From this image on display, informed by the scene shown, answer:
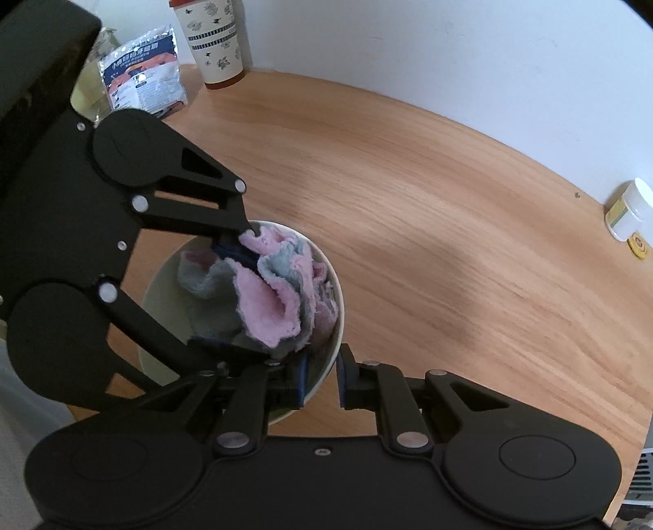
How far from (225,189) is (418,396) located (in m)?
0.117

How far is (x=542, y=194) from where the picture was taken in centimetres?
24.4

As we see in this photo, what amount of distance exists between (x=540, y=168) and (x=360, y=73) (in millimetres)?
240

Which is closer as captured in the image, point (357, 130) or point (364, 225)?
point (364, 225)

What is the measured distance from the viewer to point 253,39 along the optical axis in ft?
1.082

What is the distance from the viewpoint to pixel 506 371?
18.3 cm

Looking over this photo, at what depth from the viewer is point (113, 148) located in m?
0.089

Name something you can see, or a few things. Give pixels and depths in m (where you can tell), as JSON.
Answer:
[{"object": "cloth", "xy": [269, 301], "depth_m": 0.120}, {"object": "bowl", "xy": [326, 367]}]

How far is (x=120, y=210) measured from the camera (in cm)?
9.3

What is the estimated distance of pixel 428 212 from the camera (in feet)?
0.796

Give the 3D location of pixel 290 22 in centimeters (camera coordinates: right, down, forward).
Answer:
(-4.8, -33.2, 28.1)

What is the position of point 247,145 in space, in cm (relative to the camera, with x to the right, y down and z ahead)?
(-8.6, -14.7, 29.6)

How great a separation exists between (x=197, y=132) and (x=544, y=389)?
44.1 centimetres

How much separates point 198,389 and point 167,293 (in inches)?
3.50

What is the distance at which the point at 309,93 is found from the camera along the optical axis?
332 mm

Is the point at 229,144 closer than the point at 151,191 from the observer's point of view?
No

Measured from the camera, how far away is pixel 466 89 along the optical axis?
0.827ft

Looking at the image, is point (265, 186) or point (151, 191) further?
point (265, 186)
